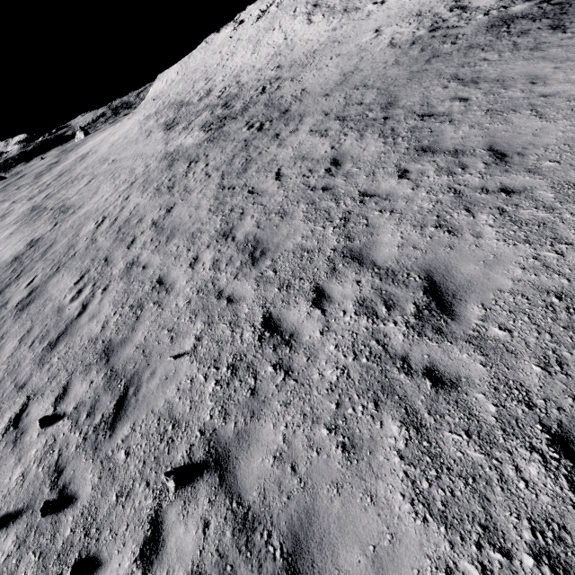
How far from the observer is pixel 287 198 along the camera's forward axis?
8.37 m

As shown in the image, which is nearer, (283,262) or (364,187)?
(283,262)

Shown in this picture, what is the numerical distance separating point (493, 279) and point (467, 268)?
0.41 metres

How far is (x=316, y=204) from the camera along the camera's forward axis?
754 cm

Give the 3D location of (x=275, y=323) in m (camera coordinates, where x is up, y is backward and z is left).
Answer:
(-0.67, -5.26, 0.22)

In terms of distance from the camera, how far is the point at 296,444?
12.2ft

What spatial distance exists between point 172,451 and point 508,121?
32.6ft

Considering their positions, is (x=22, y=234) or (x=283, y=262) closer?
(x=283, y=262)

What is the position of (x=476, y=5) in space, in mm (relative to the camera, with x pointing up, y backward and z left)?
(14780, -15086, -9924)

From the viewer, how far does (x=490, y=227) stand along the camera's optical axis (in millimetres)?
4977

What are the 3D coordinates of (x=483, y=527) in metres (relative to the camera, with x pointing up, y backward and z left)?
(-2.22, -2.65, -1.81)

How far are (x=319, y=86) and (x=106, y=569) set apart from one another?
1914cm

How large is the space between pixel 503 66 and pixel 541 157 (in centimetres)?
591

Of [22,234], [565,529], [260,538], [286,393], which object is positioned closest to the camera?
[565,529]

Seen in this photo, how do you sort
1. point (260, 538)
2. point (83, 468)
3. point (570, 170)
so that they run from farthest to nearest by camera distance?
point (570, 170), point (83, 468), point (260, 538)

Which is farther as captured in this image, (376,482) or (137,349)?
(137,349)

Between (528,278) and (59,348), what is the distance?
1004 cm

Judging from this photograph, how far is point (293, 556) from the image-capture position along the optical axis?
2.99m

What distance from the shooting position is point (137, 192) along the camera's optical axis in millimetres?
14750

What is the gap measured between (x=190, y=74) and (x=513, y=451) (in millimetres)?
54538

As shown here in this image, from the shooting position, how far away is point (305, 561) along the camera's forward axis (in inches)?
115

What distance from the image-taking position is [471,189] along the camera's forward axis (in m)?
5.82

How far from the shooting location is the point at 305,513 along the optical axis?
10.5ft
